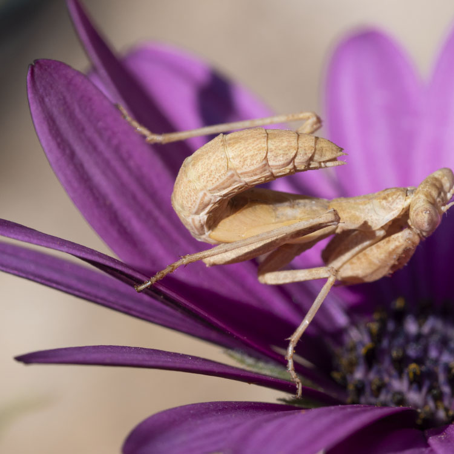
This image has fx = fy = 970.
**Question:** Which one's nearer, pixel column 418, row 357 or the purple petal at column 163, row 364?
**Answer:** The purple petal at column 163, row 364

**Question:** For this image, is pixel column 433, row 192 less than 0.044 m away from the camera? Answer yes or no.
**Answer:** No

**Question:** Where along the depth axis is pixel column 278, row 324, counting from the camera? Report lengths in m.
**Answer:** 0.082 m

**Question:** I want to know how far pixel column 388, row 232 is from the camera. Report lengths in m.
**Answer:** 0.074 m

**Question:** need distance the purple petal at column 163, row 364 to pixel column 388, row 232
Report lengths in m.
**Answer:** 0.023 m

